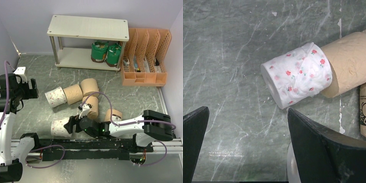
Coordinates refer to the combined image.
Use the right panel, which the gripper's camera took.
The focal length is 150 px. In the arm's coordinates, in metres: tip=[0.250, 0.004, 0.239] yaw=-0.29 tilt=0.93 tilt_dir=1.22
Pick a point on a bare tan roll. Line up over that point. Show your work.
Bare tan roll: pixel (351, 63)
Going straight down, the gripper lands at: (248, 105)
Offset right in the image ≈ 0.198 m
Offset up in the image ≈ 0.083 m
Image right, in the arm's axes = (cos(yaw), sin(yaw)) = (cos(-0.29), sin(-0.29)) = (0.958, -0.286)
Image up, in the arm's axes = (-sin(yaw), cos(yaw)) = (0.286, 0.958)
Move = offset right · image right + offset up · image up = 0.198 · (0.958, -0.286) + 0.083 · (0.286, 0.958) = (0.213, 0.023) m
Target = tip + move = (0.250, 0.004) + (0.213, 0.023) = (0.463, 0.027) m
Length of the move = √(0.213² + 0.023²) = 0.214 m
Lined up already (within 0.02 m)? 0.214 ≥ 0.02, so no
